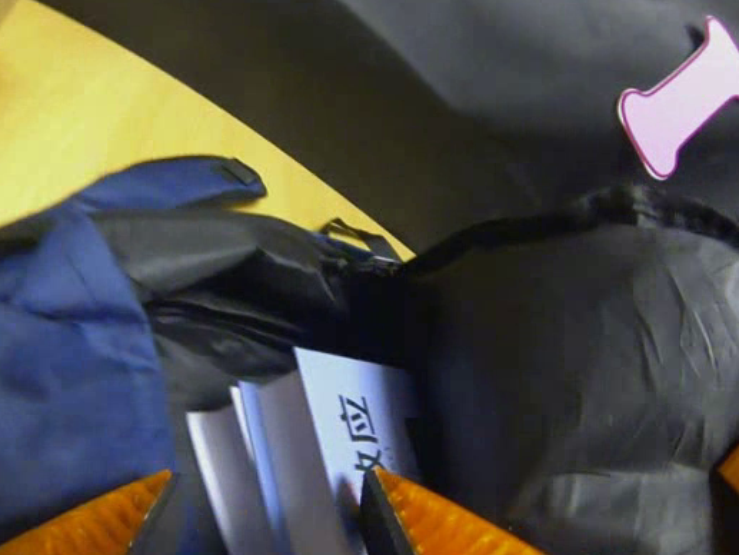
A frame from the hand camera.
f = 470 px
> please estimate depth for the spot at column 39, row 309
12.6 centimeters
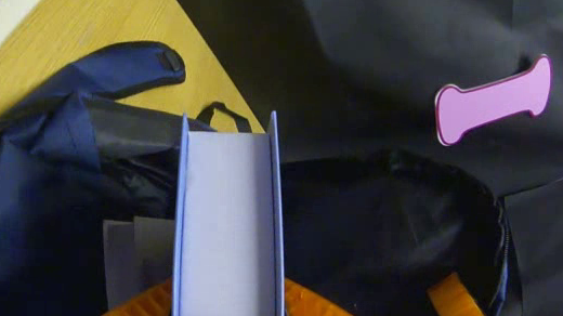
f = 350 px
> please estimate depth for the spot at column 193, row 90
47.7 centimeters
